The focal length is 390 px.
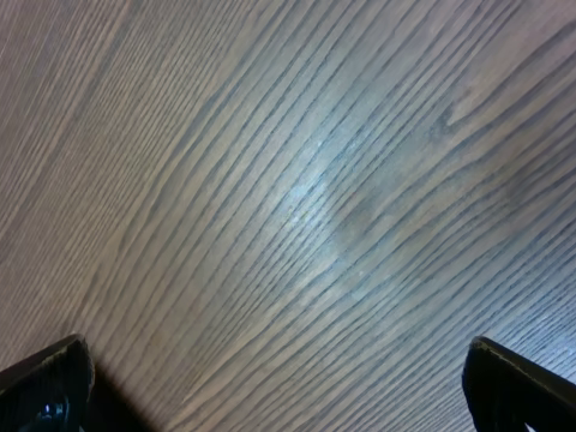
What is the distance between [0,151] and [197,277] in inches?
8.05

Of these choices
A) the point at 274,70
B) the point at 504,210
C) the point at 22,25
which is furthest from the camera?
the point at 22,25

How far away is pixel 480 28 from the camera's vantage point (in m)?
0.198

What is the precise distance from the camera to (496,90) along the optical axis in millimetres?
201

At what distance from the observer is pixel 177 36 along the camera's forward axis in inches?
9.82

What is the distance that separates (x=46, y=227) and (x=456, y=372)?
12.53 inches

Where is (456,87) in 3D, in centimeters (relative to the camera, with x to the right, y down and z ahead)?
(8.9, -6.8, 20.6)

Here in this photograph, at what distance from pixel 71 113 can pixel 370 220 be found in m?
0.231

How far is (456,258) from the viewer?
21.9cm

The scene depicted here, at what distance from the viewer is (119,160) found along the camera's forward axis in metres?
0.278

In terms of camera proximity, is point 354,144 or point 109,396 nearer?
point 354,144

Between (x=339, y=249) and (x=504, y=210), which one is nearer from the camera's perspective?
(x=504, y=210)

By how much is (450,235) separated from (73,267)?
280 millimetres

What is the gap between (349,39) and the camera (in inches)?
8.58

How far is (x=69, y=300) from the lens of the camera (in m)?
0.316

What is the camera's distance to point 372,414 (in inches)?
9.80

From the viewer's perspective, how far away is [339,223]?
236 millimetres

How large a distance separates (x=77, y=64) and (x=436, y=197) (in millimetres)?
262

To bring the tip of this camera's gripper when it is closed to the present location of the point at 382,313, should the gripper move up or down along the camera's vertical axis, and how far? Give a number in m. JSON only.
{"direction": "down", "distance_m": 0.025}

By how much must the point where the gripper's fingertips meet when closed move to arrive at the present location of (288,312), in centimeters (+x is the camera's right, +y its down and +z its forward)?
(0.3, 2.9, 16.1)

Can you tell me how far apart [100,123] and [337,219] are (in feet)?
0.608

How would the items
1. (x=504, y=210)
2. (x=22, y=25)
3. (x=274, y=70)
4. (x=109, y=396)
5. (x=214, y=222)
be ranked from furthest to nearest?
(x=109, y=396) > (x=22, y=25) > (x=214, y=222) > (x=274, y=70) > (x=504, y=210)

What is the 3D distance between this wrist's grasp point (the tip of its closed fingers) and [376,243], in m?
0.148

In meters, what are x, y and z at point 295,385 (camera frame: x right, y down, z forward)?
(0.005, 0.115, 0.262)

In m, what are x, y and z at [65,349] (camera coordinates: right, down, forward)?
(-0.049, 0.029, 0.084)

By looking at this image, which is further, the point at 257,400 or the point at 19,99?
the point at 19,99

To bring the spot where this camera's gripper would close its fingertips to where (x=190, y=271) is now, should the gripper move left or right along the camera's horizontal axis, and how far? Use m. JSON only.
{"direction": "left", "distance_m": 0.066}
